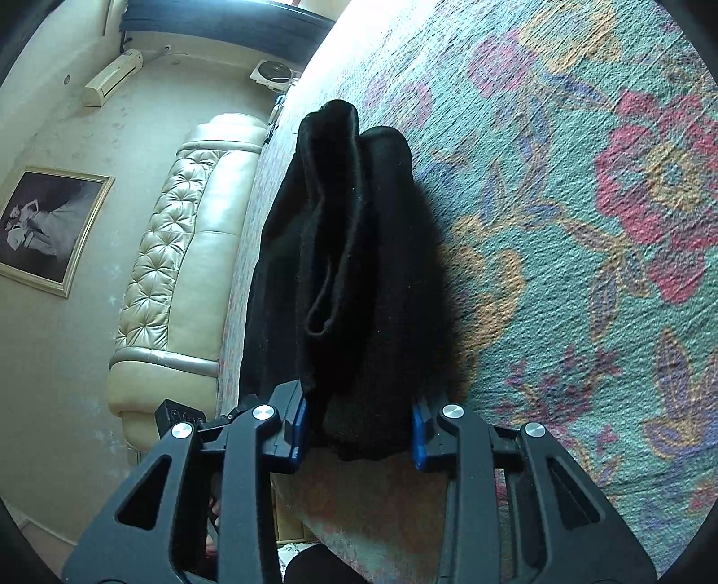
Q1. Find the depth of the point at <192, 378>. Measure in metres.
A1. It's about 1.002 m away.

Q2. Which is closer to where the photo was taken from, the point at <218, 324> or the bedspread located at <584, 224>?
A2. Closer: the bedspread located at <584, 224>

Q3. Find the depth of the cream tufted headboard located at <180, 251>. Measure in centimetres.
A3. I'd say 120.5 cm.

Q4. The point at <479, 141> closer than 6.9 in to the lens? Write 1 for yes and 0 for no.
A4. 1

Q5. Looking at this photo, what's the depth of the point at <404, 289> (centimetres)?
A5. It's 11.5 cm away.

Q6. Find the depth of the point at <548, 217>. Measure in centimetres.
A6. The point at <548, 217> sits about 9.5 cm away.

